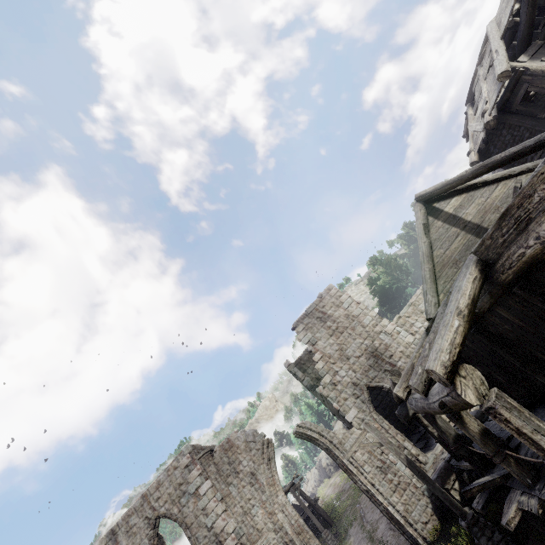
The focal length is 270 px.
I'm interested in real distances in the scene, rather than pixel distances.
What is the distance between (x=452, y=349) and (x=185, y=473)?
15714 millimetres

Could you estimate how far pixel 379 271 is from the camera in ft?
171

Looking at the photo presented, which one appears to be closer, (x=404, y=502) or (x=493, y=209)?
(x=493, y=209)

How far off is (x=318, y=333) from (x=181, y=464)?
34.6ft

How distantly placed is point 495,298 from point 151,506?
59.1ft

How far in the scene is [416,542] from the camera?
11.5 metres

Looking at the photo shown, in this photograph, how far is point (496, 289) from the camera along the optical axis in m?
5.23

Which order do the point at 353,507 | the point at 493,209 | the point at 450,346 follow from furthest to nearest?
1. the point at 353,507
2. the point at 493,209
3. the point at 450,346

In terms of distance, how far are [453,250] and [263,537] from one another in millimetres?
15158

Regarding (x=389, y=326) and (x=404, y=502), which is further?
(x=389, y=326)

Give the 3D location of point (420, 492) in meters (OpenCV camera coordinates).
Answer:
(6.67, 9.93, 12.30)

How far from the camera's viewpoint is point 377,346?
53.0 feet

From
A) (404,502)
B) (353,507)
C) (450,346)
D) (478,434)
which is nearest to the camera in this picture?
(450,346)

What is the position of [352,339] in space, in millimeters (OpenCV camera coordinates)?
(4885, 4101, 16719)

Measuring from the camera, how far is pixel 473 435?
5770 millimetres

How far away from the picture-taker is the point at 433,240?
10734 millimetres

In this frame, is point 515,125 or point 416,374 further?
point 515,125

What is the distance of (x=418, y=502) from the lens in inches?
477

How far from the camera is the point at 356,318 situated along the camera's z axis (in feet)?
57.1

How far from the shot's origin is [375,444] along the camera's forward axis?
32.0 ft

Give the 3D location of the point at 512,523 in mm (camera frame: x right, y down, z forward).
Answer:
(4639, 4853, 5273)

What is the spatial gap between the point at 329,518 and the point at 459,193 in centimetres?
3005

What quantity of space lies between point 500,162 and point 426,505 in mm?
14341
